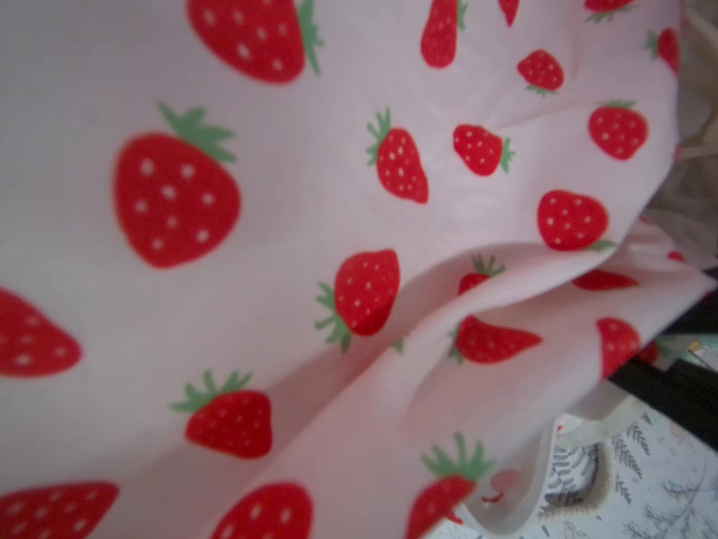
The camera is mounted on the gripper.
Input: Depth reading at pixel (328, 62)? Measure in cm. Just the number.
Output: 7.3
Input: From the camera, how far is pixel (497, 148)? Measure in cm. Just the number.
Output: 10.0
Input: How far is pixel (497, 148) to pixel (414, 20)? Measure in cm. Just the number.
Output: 4.3
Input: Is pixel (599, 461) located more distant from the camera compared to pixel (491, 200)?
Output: Yes.
